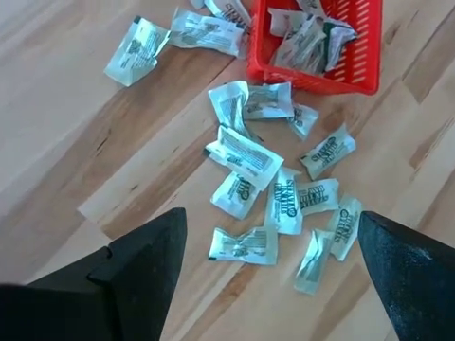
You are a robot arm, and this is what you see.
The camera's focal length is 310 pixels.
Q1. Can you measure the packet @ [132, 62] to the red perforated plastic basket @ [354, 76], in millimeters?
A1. around 193mm

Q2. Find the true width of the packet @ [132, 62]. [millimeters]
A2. around 32mm

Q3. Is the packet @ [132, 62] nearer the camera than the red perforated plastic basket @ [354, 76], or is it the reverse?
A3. the packet

